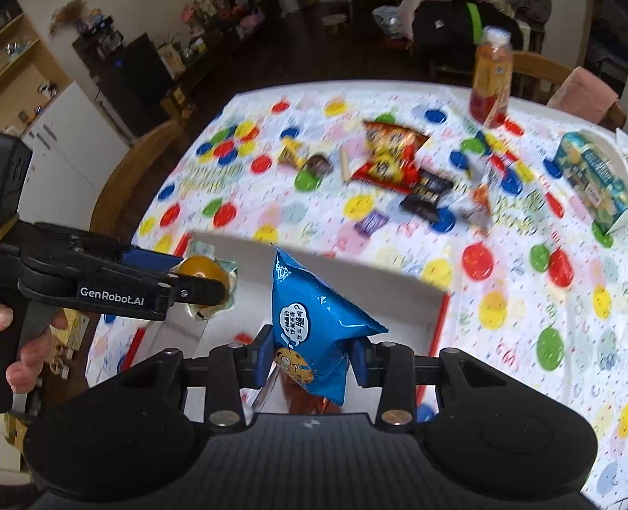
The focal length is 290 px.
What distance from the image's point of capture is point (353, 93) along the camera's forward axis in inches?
21.29

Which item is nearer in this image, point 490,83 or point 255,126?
point 490,83

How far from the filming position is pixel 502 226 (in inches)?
13.00

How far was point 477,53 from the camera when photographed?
328 mm

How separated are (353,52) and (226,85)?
1179 mm

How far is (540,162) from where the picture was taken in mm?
359

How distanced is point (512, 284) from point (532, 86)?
6.647ft

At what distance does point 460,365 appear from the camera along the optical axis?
0.260 ft

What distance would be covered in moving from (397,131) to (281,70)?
7.695ft

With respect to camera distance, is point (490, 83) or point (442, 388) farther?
point (490, 83)

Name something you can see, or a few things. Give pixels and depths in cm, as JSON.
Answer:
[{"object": "blue packet", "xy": [314, 314], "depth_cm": 12.2}]

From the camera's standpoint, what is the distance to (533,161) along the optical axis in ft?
1.19

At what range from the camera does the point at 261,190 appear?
46.2 centimetres

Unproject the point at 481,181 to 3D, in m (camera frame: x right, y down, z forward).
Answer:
(0.212, -0.099, 0.312)

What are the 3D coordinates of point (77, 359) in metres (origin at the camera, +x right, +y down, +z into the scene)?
(-1.490, 0.628, 1.353)

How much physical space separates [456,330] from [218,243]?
282 millimetres

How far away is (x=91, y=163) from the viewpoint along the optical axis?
1494 millimetres

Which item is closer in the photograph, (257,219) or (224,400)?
(224,400)
